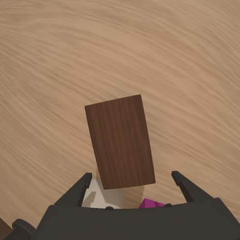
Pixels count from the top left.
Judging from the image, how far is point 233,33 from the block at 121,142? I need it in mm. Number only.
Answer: 235
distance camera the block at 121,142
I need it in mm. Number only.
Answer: 107
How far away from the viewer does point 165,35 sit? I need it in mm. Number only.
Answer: 159
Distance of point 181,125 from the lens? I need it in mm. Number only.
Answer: 165
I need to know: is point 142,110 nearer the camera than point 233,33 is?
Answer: yes
